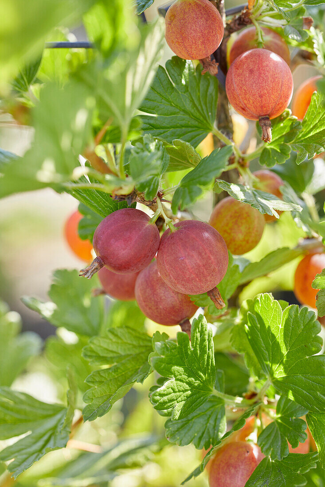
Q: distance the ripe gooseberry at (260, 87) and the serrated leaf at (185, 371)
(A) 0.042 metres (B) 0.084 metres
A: B
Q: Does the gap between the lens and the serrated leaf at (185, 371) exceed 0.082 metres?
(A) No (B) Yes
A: B
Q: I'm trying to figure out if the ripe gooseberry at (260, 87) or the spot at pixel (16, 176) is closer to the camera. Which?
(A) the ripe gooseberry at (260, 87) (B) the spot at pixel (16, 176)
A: B
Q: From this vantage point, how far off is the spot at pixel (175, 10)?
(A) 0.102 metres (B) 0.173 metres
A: B
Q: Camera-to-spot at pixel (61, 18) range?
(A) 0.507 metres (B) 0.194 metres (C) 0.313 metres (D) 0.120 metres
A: D
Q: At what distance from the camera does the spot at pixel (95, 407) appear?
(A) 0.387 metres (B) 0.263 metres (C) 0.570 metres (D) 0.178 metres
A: D
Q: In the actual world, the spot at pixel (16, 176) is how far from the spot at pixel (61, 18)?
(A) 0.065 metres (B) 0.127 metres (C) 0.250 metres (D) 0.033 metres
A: D
